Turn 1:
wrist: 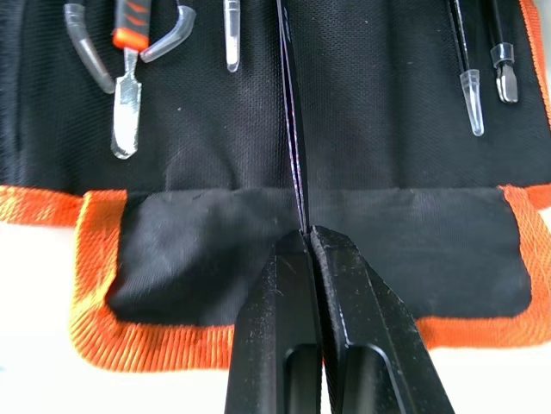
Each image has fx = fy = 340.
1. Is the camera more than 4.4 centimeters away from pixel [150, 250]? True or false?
True
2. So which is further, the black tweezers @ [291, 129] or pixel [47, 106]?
The black tweezers @ [291, 129] is the farther one.
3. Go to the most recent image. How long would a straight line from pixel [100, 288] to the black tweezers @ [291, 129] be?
approx 7.3 centimeters
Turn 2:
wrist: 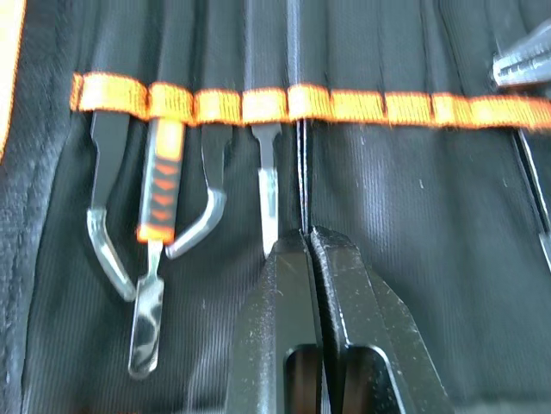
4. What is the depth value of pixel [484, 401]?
It's roughly 9.3 centimeters from the lens.
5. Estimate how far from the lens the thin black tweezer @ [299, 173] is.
Around 10.3 centimeters.
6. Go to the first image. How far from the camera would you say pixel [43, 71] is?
Maybe 9.0 centimeters.
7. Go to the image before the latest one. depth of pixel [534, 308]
12.4 centimeters, roughly.
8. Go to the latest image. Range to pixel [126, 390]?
I'd estimate 8.6 centimeters.
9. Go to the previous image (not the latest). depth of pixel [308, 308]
Somewhere near 6.3 centimeters.
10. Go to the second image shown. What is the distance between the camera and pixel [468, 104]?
11.6 centimeters or so.
